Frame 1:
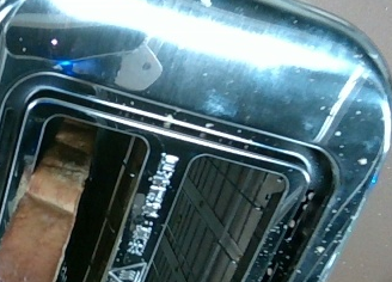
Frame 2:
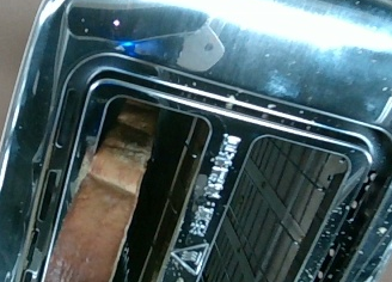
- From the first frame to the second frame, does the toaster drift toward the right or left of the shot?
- right
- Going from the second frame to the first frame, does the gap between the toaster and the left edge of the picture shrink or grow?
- shrink
